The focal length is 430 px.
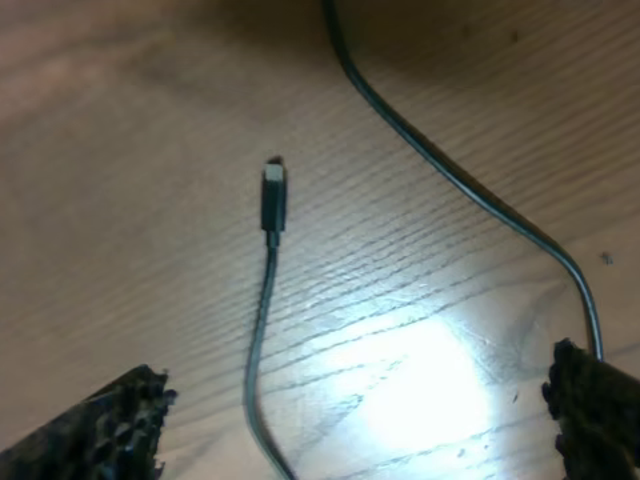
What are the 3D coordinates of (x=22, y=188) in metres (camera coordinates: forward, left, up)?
(0.202, 0.135, 0.023)

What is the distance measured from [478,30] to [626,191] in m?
0.100

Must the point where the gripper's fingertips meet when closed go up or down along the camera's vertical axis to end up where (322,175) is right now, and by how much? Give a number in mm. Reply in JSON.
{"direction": "up", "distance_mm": 63}

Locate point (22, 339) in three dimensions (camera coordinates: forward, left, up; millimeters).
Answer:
(223, 149, -50)

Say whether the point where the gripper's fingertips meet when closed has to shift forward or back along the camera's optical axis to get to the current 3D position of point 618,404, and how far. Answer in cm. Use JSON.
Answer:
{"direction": "back", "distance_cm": 2.7}

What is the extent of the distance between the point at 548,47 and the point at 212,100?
5.66 inches

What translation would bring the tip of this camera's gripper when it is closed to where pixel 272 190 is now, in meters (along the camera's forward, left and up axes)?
(0.097, 0.025, 0.056)

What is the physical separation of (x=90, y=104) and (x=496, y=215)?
0.610 ft

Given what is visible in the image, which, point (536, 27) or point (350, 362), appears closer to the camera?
point (536, 27)

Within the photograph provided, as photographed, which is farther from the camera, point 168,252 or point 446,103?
point 168,252

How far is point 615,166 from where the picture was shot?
0.186 meters

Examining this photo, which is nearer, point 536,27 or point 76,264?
point 536,27

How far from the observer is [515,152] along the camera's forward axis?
18.7 centimetres

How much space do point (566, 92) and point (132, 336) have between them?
231 mm

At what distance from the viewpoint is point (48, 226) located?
206 mm

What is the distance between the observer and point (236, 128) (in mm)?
190

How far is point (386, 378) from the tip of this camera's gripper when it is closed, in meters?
0.133

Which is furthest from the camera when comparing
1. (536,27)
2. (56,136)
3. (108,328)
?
(108,328)

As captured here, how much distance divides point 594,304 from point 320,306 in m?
0.134

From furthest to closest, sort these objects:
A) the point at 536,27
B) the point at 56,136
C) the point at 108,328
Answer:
the point at 108,328
the point at 56,136
the point at 536,27

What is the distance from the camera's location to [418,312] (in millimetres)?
209

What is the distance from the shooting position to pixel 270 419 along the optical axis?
22.9 cm

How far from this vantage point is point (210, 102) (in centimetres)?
18.8

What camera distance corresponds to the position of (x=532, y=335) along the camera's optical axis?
0.210 m

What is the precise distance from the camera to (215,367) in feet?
0.729

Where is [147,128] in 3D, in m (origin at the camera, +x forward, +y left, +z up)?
(0.192, 0.075, 0.049)

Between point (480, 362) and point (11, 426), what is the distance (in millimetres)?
249
